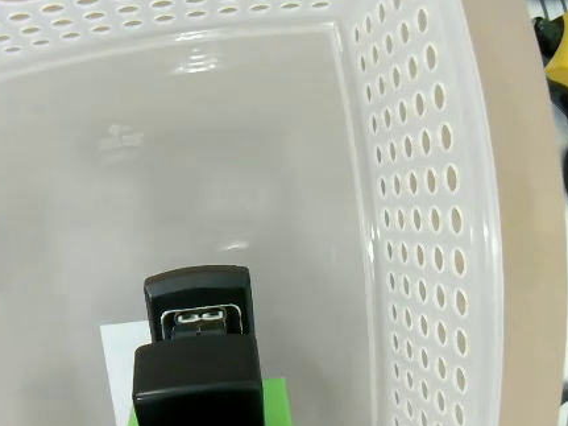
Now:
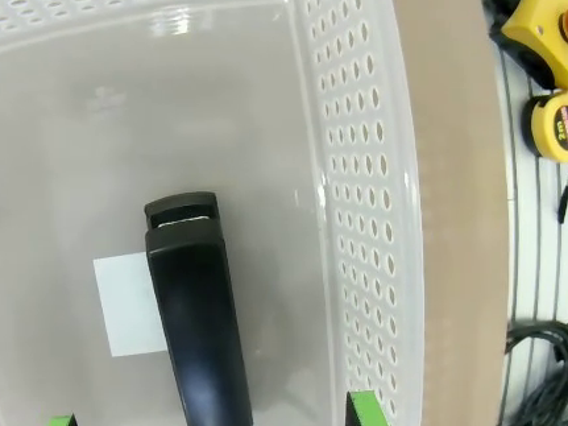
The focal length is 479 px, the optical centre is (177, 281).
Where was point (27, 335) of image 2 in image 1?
[21, 409]
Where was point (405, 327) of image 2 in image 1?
[475, 414]
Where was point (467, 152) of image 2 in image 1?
[526, 204]
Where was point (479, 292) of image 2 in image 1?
[535, 362]
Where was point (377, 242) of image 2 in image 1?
[444, 312]
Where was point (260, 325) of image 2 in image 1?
[294, 407]
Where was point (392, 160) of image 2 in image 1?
[468, 213]
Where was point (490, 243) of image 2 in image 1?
[549, 307]
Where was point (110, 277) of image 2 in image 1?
[118, 344]
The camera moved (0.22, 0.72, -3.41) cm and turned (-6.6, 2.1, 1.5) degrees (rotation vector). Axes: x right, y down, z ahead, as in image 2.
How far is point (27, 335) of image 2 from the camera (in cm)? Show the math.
Same point in image 1: (21, 409)
Lens distortion: too large to triangulate
Depth by eye ≈ 23.2 cm
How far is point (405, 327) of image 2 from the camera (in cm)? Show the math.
Same point in image 1: (475, 414)
Lens distortion: too large to triangulate
Depth by eye ≈ 16.0 cm
